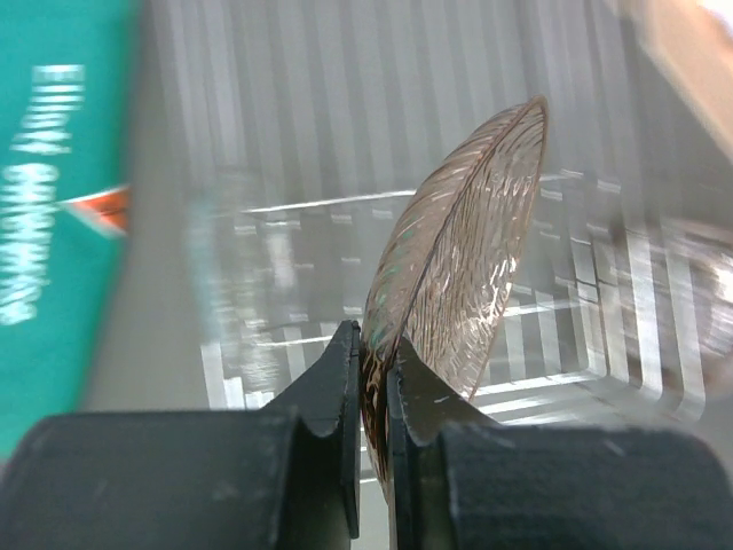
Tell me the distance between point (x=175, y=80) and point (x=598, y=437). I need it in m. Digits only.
0.431
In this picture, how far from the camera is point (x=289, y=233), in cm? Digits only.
38.3
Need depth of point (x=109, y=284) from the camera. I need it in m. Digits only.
0.360
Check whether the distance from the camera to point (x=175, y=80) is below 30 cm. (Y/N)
N.
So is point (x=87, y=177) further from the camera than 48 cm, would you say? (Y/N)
N.
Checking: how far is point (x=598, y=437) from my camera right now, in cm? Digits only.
3.3
